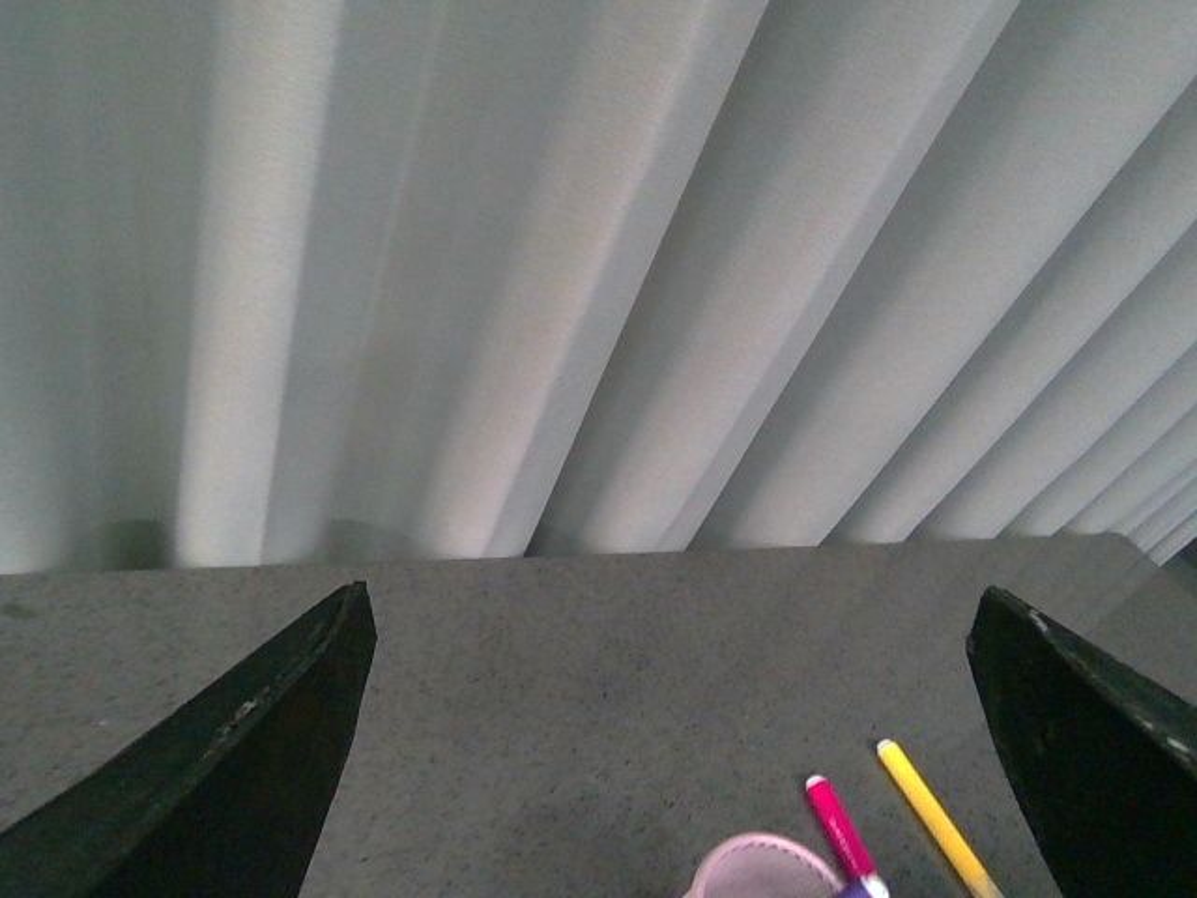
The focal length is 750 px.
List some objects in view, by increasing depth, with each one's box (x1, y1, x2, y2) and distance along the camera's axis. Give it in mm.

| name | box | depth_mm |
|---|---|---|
| white curtain | [0, 0, 1197, 572] | 358 |
| pink marker | [806, 775, 877, 879] | 473 |

